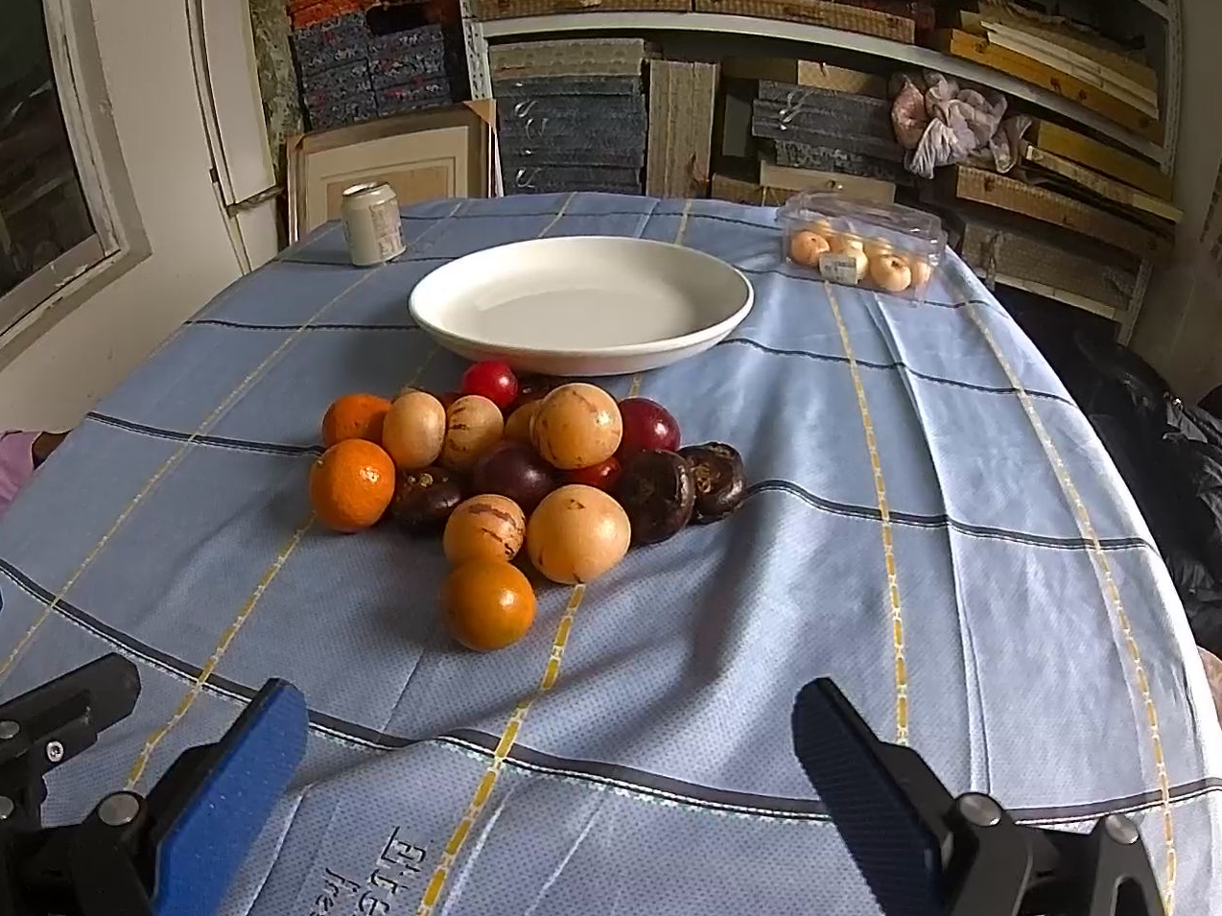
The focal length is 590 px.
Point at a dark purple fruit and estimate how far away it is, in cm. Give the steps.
Pixel: (654, 488)
Opposite edges: (640, 452), (674, 533)
Apparent size = sqrt((674 - 640)**2 + (533 - 452)**2) = 88 px
Real size ~ 4.2 cm
Depth = focal length * real size / apparent size = 590 * 4.2 / 88 = 28.2 cm
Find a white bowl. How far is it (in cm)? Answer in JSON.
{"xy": [575, 306], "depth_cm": 45.7}
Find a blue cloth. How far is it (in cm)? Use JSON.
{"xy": [553, 886], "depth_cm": 17.2}
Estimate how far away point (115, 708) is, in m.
0.119
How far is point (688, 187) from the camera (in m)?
1.313
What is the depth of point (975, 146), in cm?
87.2
